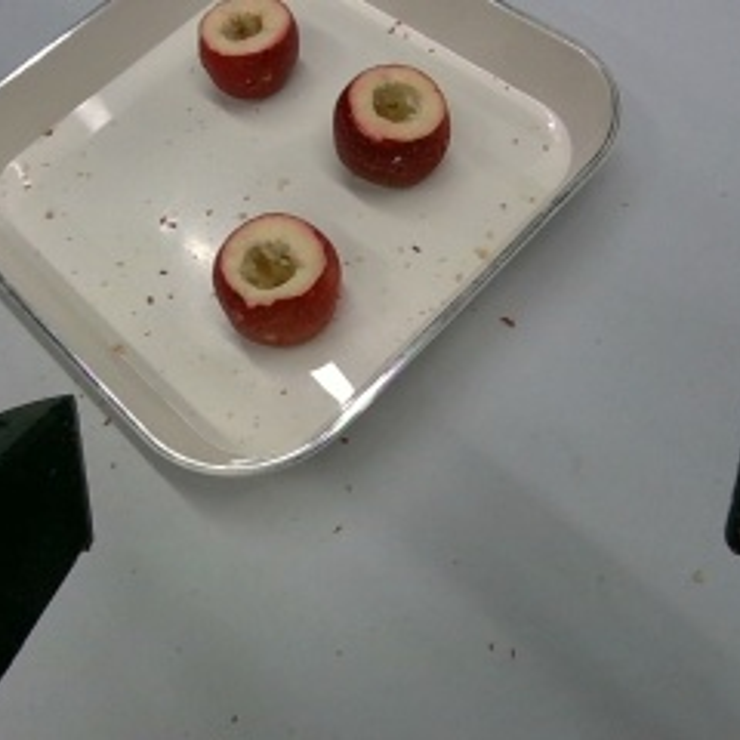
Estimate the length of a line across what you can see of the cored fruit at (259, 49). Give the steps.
Actual size ≈ 2.7 cm
Edge pixels: (201, 49), (297, 49)
Apparent size = 297 - 201 = 96 px
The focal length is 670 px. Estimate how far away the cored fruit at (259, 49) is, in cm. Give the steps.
Distance from the camera = focal length × actual size / apparent size = 670 × 2.7 / 96 = 18.8 cm
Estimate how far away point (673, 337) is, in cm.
16.2
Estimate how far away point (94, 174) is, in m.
0.20
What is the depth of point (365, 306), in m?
0.17
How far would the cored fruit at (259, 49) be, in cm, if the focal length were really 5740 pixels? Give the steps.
Distance from the camera = focal length × actual size / apparent size = 5740 × 2.7 / 96 = 161.4 cm
